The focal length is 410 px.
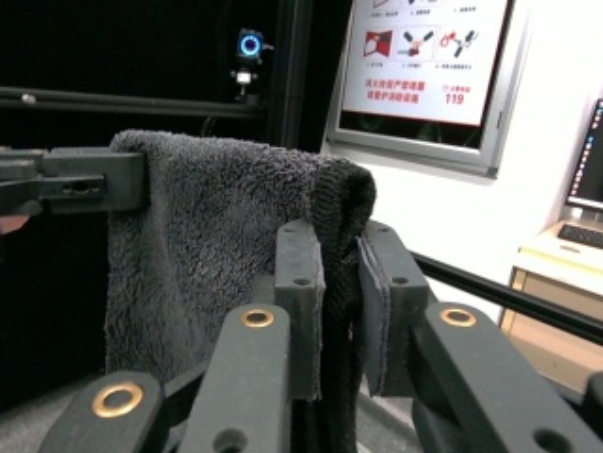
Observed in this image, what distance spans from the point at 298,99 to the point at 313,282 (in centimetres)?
129.7

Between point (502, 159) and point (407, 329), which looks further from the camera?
point (502, 159)

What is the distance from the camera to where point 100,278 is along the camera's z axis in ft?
4.20

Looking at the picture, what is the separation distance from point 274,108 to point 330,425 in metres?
1.29

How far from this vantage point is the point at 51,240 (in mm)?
1141

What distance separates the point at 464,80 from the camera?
1184mm

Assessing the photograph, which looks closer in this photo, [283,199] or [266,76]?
[283,199]

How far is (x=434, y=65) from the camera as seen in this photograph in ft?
4.05

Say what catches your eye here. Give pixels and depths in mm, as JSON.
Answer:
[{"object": "framed poster", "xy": [430, 65], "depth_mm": 1244}, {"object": "towel", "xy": [210, 246], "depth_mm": 161}]

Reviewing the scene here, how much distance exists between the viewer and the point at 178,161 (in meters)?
0.17

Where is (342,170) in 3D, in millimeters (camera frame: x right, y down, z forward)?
(10, -14, 105)

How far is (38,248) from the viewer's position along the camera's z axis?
3.679 ft

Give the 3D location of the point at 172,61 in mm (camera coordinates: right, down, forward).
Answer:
(-358, -458, 1128)

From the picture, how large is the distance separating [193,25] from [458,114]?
80.6 cm

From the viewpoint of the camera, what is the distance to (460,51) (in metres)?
1.18

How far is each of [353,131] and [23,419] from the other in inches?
58.63

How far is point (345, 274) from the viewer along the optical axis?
0.10 m
